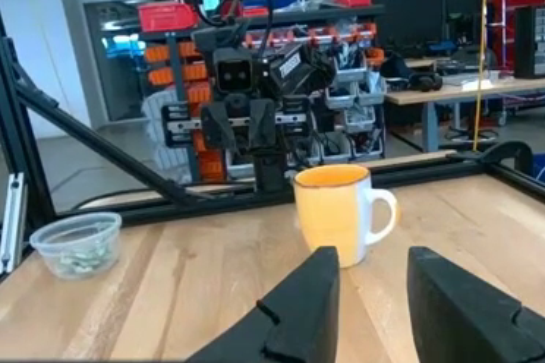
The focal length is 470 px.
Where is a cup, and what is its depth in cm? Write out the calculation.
Pixel: (337, 196)
Edges: (301, 171), (372, 243)
Size in pixels = sqrt((372 - 301)^2 + (243 - 171)^2) = 101 px
Real size ≈ 11.6 cm
Depth = focal length * real size / size in pixels = 470 * 11.6 / 101 = 54.0 cm
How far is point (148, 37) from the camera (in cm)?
254.2
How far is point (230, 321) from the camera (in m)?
0.453
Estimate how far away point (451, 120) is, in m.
4.391
